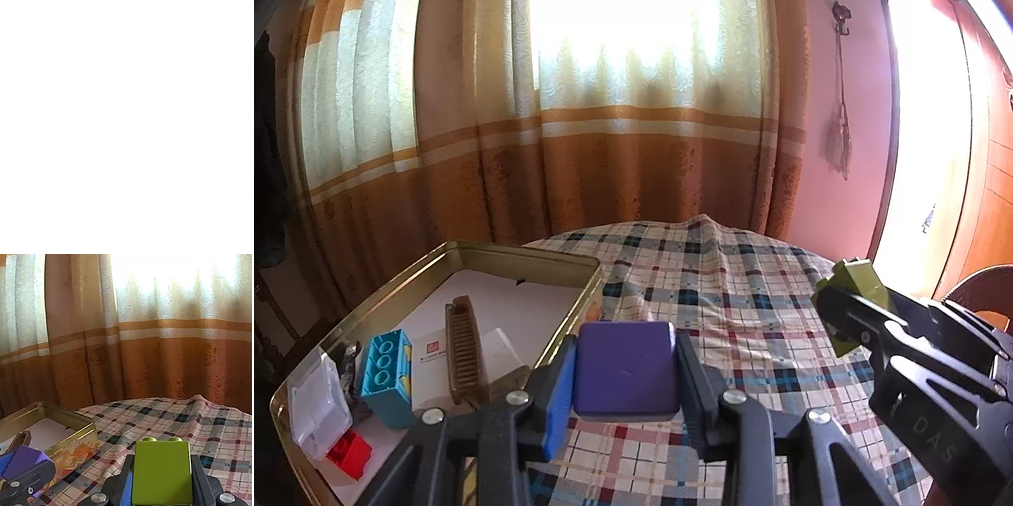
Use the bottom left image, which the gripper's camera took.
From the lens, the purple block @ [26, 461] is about 14.3 cm away.
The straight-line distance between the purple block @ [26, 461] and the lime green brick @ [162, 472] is 11.9 cm.
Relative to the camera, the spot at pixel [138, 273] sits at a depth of 64.3 cm.
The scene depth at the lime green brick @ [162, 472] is 9.2 cm.
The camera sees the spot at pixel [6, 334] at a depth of 109.9 cm.
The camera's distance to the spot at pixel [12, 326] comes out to 102.7 cm.
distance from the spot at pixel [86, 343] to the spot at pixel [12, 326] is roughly 60.5 cm
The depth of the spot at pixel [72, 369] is 80.3 cm.
